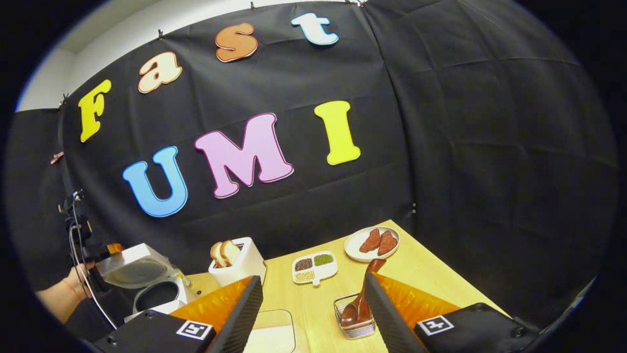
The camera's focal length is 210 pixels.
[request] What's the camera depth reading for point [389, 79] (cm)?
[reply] 92.2
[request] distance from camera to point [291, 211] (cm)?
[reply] 88.9
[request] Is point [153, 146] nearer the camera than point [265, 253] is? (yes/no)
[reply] Yes
